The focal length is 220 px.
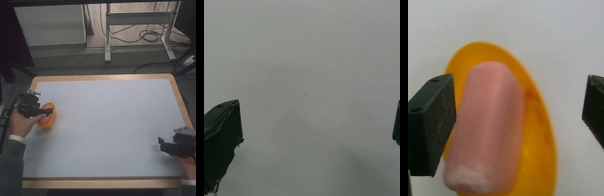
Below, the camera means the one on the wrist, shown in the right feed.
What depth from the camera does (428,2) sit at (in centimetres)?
24.0

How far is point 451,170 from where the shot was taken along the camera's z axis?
0.124m

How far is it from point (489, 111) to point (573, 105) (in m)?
0.102

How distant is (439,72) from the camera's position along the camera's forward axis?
8.37 inches

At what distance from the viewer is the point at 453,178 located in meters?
0.122

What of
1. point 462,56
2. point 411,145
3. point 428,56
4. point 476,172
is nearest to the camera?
point 411,145

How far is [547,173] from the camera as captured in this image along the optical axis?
0.472 ft

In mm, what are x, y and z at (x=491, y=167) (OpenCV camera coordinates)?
(-8, 40, 125)

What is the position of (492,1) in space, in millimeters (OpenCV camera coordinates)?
(-15, -109, 244)

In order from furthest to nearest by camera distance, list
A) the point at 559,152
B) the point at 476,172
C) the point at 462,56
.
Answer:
1. the point at 559,152
2. the point at 462,56
3. the point at 476,172

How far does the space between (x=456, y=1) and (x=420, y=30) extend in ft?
0.173

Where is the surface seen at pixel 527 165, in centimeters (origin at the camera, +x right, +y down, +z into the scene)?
(1.6, 4.9, 15.9)

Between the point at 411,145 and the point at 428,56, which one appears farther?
the point at 428,56

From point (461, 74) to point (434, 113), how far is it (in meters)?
0.087

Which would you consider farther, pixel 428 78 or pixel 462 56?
pixel 428 78

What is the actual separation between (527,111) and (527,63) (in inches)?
2.64

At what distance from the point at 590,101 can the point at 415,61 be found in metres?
0.177

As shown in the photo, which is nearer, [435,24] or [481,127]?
[481,127]

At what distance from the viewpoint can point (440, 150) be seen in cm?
8.9

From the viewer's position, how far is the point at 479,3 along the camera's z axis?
0.794 ft

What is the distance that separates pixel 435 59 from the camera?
21.7 cm

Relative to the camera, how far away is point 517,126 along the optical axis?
15.8 centimetres

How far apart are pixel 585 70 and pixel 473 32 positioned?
0.403 ft
